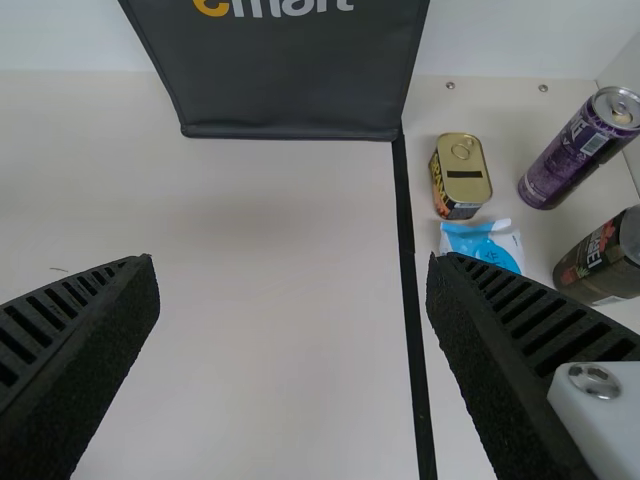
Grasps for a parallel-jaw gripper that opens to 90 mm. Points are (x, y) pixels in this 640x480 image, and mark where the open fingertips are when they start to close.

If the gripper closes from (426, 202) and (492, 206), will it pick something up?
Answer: Yes

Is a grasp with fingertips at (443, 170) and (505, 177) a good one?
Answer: No

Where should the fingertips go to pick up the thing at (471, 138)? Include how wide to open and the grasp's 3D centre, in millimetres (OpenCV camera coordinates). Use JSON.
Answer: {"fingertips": [[426, 200], [491, 207]], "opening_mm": 80, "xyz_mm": [170, -44, 482]}

